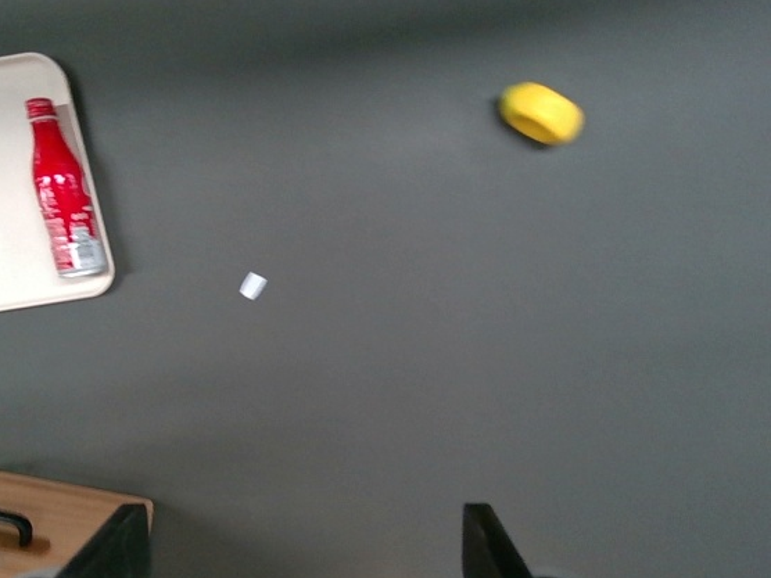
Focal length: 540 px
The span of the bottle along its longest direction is twenty centimetres.
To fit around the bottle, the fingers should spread five centimetres.
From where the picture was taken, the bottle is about fifty-nine centimetres away.
